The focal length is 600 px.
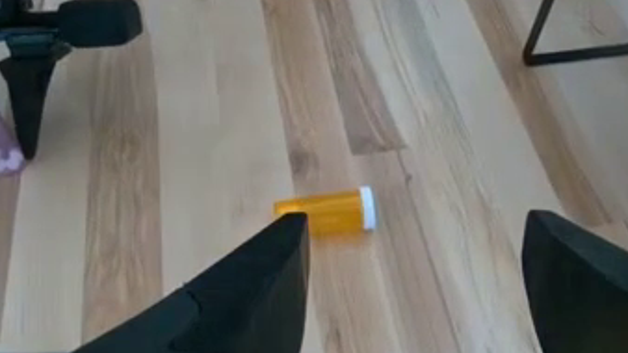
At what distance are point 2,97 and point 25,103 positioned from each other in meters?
0.071

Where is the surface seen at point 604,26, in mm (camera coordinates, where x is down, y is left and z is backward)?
(-129, -250, -488)

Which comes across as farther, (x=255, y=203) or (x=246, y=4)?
(x=246, y=4)

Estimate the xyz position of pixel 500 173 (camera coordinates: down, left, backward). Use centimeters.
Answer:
(-0.2, -13.1, -41.2)

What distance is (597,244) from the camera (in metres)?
0.086

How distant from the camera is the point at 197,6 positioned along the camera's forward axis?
1.657 ft

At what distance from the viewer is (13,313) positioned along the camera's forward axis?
0.368 metres

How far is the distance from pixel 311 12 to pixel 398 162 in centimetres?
16.4

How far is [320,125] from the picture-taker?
43.7 centimetres

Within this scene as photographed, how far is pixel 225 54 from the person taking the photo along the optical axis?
18.71 inches

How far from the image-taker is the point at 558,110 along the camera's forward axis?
0.442 meters

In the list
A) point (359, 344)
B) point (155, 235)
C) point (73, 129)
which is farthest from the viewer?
point (73, 129)

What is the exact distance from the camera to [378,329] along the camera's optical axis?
1.177 ft

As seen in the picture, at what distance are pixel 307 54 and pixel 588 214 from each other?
0.240 metres

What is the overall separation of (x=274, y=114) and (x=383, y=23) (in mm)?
130

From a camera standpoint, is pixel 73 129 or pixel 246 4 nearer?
pixel 73 129

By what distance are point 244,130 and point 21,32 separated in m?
0.153

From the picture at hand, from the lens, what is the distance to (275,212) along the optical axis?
1.248ft

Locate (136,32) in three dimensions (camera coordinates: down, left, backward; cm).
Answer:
(-9.2, 11.2, -38.5)

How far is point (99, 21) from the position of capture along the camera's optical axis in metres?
0.370

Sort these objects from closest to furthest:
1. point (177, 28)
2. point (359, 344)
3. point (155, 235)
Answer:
point (359, 344) → point (155, 235) → point (177, 28)
